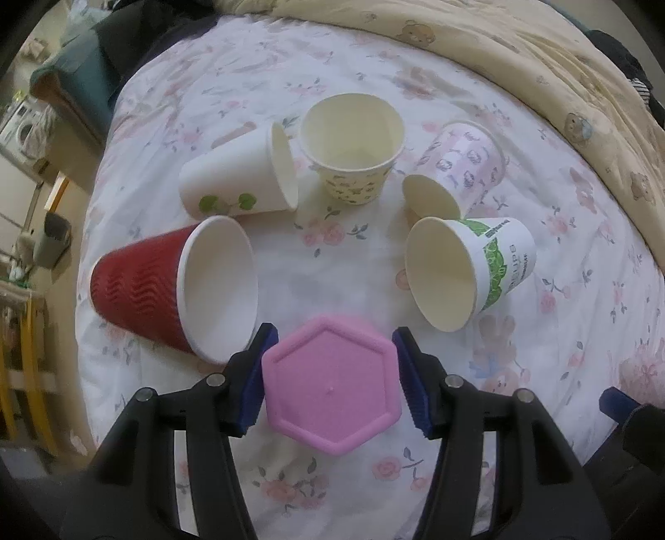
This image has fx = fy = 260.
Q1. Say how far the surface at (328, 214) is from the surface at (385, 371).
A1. It's about 14.6 centimeters.

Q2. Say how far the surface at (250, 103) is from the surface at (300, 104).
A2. It's about 6.4 centimeters.

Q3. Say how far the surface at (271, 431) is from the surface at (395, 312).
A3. It's about 12.3 centimeters.

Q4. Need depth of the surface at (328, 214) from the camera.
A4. About 20.1 centimeters.

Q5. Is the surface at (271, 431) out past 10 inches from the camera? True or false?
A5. False

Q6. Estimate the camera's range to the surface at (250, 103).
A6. Its depth is about 25.3 centimeters.

